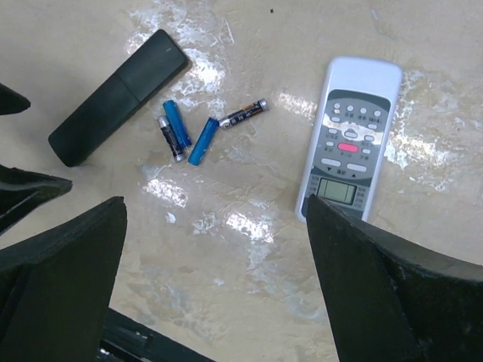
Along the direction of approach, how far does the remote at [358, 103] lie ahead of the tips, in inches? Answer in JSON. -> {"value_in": 4.4}
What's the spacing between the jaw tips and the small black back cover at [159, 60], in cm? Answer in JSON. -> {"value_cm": 17.8}
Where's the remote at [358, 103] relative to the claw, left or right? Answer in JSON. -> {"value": "right"}
